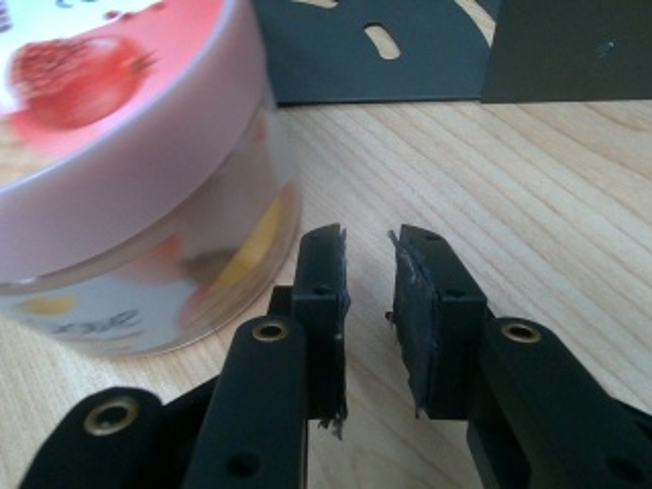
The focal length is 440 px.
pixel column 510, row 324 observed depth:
0.071 m
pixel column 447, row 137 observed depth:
0.147 m
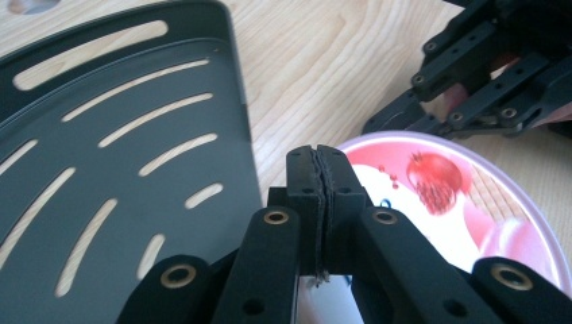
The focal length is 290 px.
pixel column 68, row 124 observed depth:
0.208 m
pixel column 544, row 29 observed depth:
0.138 m
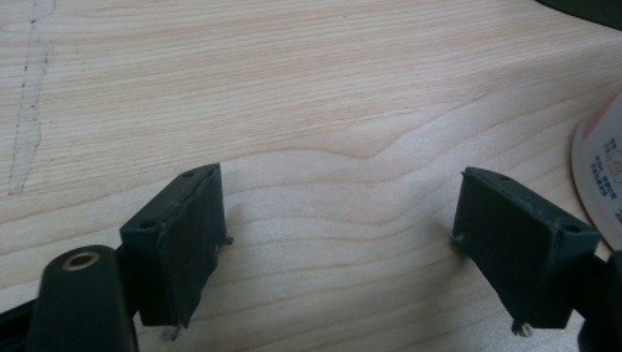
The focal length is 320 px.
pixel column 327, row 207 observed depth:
0.107 m
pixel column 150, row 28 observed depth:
0.147 m
